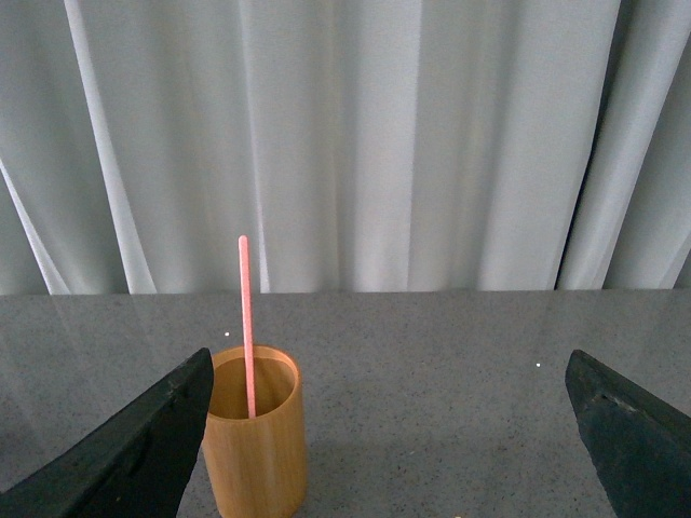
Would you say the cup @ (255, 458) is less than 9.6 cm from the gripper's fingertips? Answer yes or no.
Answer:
no
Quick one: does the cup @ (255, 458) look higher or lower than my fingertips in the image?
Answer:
lower
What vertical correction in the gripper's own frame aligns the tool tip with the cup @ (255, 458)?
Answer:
down by 19.7 cm
